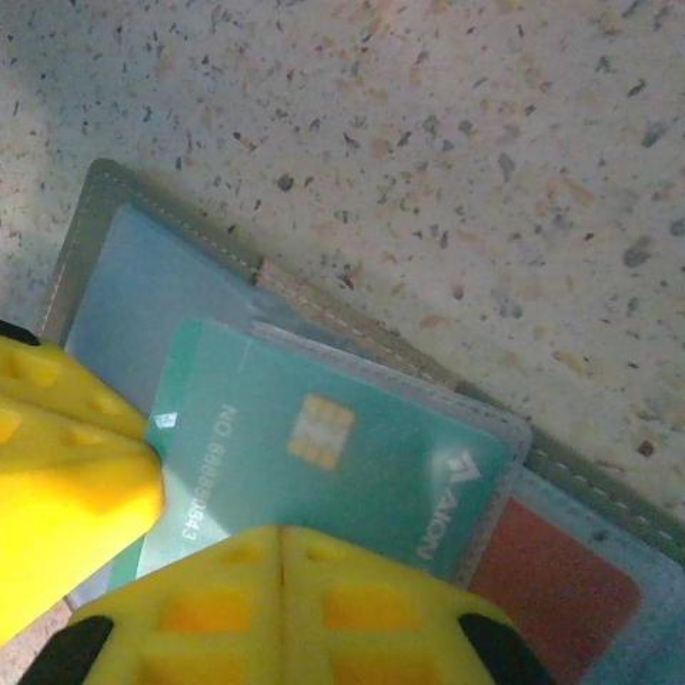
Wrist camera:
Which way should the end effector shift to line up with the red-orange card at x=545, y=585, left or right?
right
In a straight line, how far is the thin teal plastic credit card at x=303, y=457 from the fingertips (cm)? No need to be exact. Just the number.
2
